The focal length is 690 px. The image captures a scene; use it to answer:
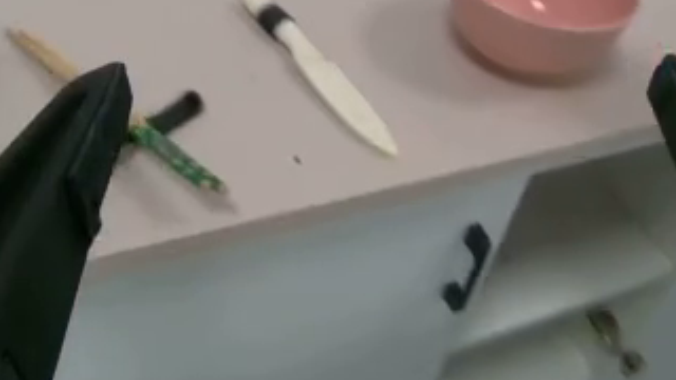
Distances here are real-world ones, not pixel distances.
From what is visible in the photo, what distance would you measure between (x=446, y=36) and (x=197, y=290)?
29.0 centimetres

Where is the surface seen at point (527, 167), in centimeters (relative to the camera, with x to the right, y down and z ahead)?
(13.5, -1.7, 49.3)

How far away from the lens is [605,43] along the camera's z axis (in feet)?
1.64

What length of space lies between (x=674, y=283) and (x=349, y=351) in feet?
1.71

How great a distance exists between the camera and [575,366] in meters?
1.10

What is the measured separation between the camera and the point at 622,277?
88.8 centimetres

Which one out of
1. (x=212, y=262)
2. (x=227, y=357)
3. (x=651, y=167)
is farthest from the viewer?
(x=651, y=167)

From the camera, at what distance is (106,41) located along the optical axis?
513mm

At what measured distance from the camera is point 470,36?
0.53 m

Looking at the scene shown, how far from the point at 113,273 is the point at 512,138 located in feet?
0.93

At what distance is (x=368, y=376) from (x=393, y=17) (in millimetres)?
351

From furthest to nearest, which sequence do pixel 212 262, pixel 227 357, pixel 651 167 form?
pixel 651 167
pixel 227 357
pixel 212 262

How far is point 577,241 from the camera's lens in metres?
0.92

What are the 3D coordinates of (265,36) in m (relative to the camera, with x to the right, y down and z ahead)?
(-0.058, -0.122, 0.542)

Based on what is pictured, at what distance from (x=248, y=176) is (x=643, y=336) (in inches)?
30.62

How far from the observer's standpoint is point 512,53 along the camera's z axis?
1.669 feet

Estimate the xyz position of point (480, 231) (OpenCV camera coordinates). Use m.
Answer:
(0.115, 0.032, 0.560)

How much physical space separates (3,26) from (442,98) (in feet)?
1.10

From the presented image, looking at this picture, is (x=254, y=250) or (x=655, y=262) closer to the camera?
(x=254, y=250)

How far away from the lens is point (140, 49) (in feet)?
1.68

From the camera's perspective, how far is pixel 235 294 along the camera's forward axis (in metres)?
0.49

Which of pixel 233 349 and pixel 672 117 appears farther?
pixel 233 349

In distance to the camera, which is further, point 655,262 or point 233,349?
point 655,262
